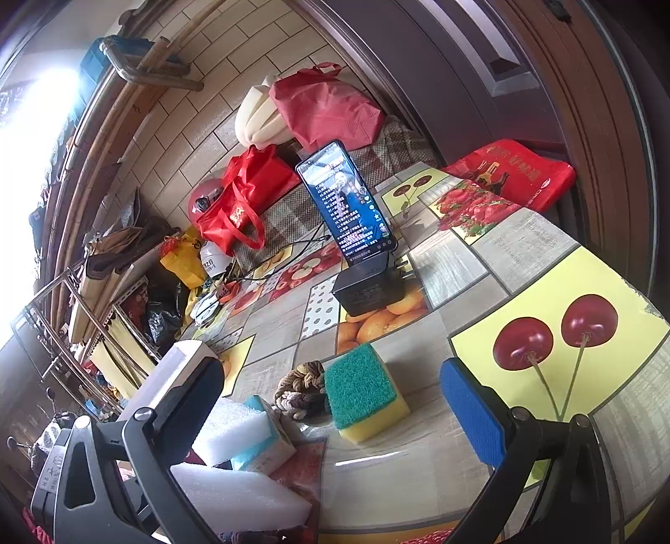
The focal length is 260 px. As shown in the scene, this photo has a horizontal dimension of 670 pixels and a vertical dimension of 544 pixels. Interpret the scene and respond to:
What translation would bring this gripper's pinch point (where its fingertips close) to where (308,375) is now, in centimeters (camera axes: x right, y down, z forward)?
(-2.1, 4.1, 8.0)

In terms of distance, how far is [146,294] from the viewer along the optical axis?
3.947 ft

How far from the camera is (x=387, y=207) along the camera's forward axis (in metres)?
0.464

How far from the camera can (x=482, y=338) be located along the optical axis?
149 millimetres

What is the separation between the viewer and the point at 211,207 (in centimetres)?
82.8

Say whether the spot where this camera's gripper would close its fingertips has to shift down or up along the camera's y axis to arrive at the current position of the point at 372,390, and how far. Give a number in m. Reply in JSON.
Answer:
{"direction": "down", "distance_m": 0.027}

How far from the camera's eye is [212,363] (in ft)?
0.326

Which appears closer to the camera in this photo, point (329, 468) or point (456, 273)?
point (329, 468)

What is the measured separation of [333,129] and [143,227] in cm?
110.4

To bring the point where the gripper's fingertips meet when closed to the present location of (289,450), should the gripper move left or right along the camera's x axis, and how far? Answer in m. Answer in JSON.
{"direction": "left", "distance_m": 0.033}

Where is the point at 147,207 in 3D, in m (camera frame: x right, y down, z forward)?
(-1.072, -0.444, 1.177)

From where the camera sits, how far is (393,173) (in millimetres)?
647

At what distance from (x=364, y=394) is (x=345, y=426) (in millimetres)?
23

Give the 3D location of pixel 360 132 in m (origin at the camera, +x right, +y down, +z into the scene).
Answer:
(0.075, -0.400, 0.598)

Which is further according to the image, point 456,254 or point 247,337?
point 247,337

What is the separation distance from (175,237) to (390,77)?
1.080 meters

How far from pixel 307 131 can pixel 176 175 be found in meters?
0.864

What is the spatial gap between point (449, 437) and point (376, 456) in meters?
0.046

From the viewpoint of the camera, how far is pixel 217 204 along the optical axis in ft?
2.703

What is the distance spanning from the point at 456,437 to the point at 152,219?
5.029 feet

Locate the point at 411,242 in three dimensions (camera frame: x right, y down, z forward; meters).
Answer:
(0.102, -0.053, 0.318)

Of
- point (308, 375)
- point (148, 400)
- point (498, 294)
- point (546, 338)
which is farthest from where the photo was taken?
point (148, 400)

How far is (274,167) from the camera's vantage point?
76.2cm

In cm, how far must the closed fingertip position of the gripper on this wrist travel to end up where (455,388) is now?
6.3

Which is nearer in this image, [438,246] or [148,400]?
[438,246]

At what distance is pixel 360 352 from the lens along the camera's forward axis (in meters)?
0.177

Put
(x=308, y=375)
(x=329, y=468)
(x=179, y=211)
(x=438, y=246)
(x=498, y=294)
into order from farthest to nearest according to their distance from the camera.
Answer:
(x=179, y=211), (x=438, y=246), (x=308, y=375), (x=498, y=294), (x=329, y=468)
